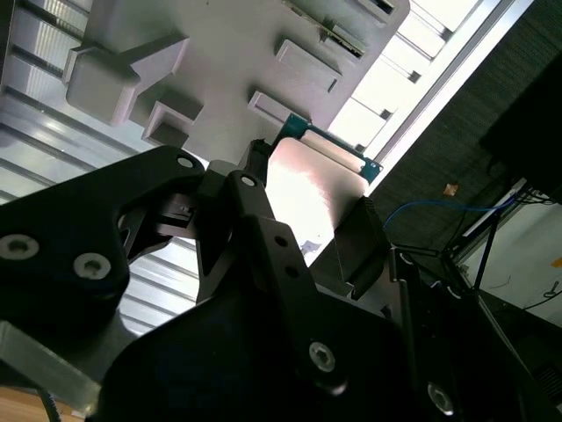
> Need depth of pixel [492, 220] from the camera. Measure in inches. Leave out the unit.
44.1
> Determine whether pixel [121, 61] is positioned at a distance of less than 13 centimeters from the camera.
no
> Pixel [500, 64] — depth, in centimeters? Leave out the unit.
103.5
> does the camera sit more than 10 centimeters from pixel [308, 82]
yes
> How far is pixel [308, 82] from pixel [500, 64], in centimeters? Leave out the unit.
102.4
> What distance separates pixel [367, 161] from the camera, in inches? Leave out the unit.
6.1
